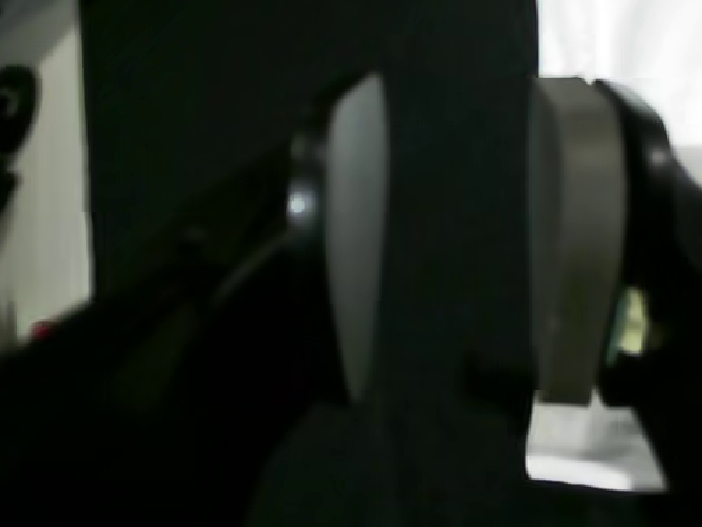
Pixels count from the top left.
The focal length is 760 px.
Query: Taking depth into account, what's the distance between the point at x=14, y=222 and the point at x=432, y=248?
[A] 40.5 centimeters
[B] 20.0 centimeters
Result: [A] 40.5 centimeters
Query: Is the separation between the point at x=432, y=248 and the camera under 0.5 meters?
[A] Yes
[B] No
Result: [A] Yes
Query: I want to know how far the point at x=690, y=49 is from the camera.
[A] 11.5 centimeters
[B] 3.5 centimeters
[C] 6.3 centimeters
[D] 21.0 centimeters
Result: [D] 21.0 centimeters
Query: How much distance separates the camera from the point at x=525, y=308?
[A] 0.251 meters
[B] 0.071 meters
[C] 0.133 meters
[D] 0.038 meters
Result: [A] 0.251 meters
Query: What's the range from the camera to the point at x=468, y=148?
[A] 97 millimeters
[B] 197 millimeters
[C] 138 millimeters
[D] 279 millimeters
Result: [D] 279 millimeters
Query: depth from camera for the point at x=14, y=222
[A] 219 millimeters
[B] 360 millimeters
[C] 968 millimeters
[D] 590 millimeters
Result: [D] 590 millimeters
